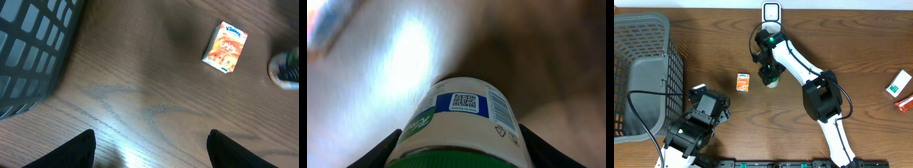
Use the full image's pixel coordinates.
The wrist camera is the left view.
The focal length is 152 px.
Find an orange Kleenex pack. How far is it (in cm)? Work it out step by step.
Location: (225, 47)
Opposite edges: (216, 68), (234, 27)
Size in the image = √((234 − 216)² + (68 − 27)²) = 45 px
Real size ≈ 7.5 cm
Depth = focal length × real size / size in the image = 152 × 7.5 / 45 = 25.3 cm
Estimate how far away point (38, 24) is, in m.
0.158
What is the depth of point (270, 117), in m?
0.277
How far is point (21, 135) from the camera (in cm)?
24.6
